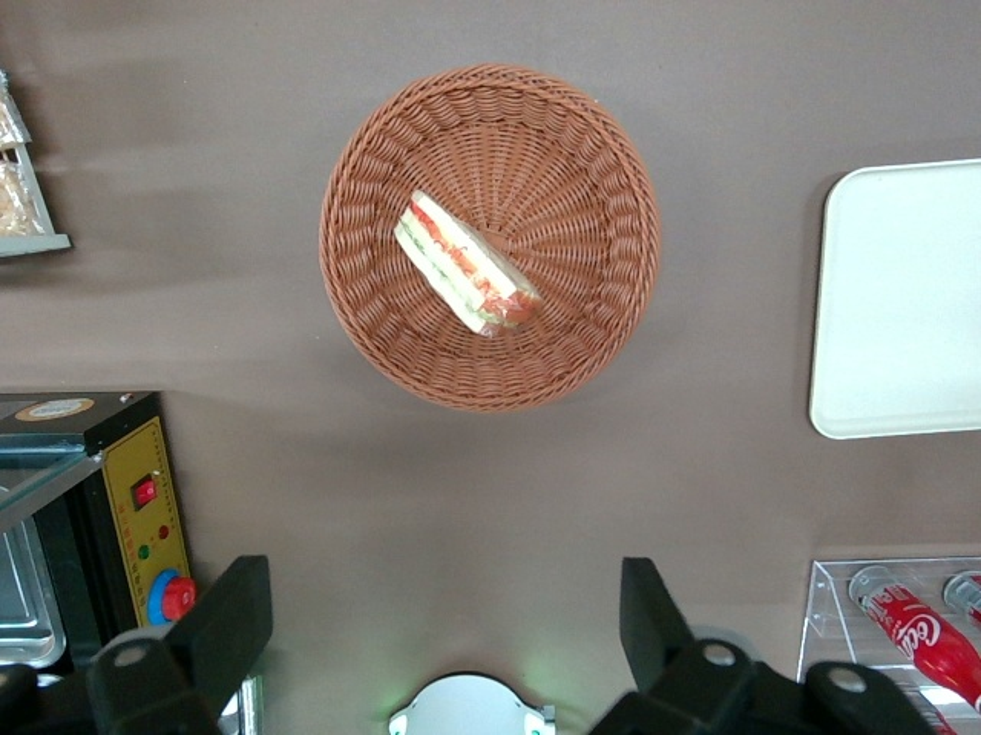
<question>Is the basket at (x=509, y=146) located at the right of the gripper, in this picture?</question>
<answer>Yes.</answer>
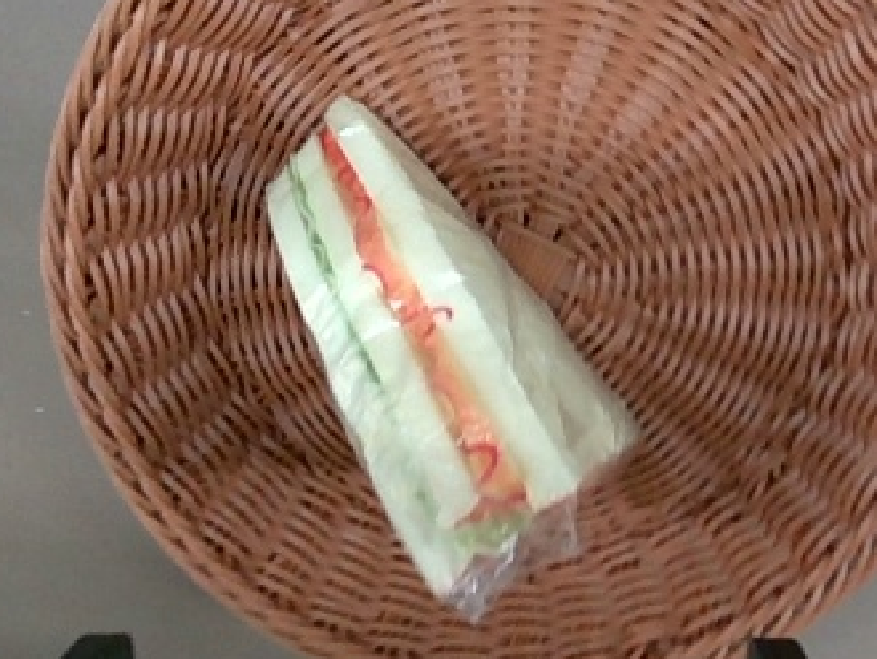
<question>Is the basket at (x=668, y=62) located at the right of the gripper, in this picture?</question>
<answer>Yes.</answer>
